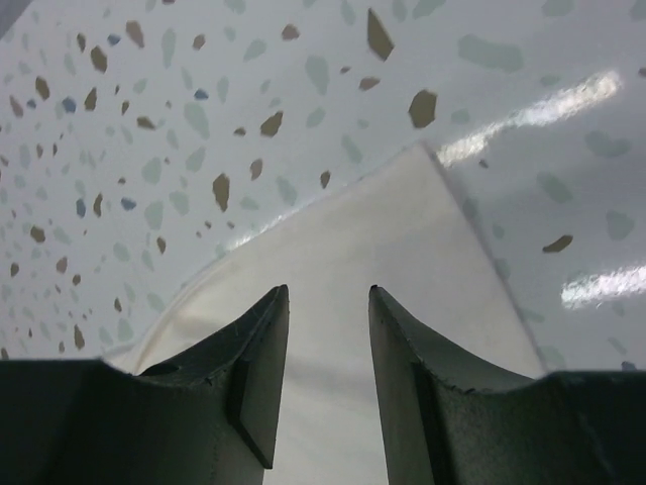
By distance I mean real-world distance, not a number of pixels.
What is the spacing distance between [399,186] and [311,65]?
85 millimetres

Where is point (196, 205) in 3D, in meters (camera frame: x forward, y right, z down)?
(0.279, -0.095, -0.030)

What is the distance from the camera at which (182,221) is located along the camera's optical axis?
288 millimetres

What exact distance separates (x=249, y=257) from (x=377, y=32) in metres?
0.156

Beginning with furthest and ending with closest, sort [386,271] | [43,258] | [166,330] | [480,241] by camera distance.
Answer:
[43,258]
[166,330]
[386,271]
[480,241]

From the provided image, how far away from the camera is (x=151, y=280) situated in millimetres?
313

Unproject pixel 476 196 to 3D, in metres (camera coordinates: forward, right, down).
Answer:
(0.205, 0.075, -0.027)

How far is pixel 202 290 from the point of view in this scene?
294 millimetres

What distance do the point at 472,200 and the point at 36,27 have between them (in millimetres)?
348

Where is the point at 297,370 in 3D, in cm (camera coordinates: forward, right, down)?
(27.5, -2.3, 8.4)

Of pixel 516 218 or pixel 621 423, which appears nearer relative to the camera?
pixel 621 423

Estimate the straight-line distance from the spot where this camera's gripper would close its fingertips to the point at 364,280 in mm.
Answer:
94

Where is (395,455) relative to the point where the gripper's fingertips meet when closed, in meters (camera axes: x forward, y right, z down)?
(-0.059, 0.016, 0.029)

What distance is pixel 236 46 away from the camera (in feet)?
0.789

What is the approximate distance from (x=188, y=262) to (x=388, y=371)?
9.05 inches

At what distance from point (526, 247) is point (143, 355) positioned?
0.306 m

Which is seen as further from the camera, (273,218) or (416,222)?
(273,218)

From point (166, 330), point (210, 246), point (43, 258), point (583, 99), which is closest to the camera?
point (583, 99)

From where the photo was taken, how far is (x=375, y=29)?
8.15 inches

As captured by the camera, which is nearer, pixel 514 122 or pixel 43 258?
pixel 514 122

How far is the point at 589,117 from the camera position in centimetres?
17.9

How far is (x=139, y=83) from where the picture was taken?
0.276m

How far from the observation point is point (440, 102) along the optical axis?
0.664ft

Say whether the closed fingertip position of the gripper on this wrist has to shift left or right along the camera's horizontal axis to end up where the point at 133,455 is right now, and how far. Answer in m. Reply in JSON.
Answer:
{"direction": "left", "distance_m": 0.019}

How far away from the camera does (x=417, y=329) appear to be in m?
0.100

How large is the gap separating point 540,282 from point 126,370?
33.7 cm

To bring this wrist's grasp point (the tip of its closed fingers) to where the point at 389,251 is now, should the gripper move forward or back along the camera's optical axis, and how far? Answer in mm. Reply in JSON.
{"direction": "forward", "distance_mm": 81}
